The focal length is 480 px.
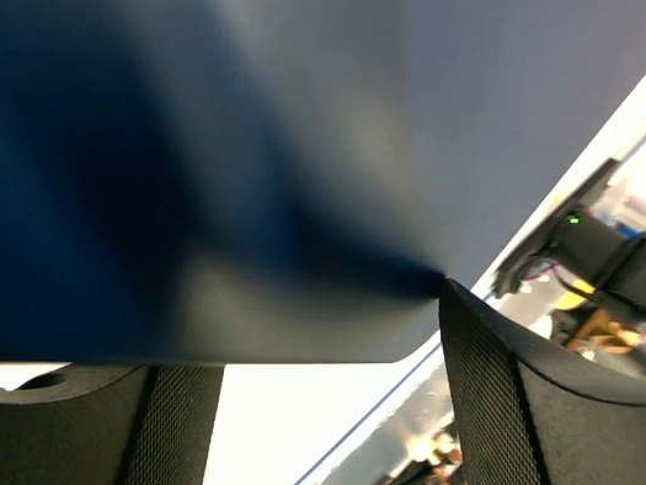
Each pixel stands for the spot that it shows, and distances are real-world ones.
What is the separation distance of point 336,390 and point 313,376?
0.209ft

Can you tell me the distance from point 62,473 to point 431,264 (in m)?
0.105

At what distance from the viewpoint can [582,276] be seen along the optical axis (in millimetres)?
482

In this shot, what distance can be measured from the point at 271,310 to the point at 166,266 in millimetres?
33

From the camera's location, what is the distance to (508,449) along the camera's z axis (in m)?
0.085

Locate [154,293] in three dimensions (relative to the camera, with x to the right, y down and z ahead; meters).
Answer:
(-0.028, 0.008, 0.082)

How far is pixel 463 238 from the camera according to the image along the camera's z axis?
145mm

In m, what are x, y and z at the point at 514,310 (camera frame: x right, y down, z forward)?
(0.263, 0.093, 0.652)

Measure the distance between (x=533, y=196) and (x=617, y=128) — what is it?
1.283 ft

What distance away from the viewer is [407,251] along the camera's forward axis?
12.9cm

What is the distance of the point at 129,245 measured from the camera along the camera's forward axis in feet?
0.240

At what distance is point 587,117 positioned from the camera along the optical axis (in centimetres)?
14.8

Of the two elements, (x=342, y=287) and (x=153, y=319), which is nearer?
(x=153, y=319)

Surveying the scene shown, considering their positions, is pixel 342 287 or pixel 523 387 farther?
pixel 342 287

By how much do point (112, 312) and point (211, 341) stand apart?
0.085 ft

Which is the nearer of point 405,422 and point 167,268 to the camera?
point 167,268

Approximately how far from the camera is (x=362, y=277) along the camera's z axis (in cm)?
12.2

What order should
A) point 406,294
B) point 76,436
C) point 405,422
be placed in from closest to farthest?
point 76,436 → point 406,294 → point 405,422

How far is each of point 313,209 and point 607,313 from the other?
1.521ft

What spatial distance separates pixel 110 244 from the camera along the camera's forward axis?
0.071 meters

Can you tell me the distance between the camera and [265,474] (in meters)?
0.369

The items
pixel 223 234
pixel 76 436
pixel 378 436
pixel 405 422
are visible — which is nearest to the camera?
pixel 76 436

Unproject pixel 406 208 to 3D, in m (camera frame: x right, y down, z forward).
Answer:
(0.020, -0.008, 0.116)
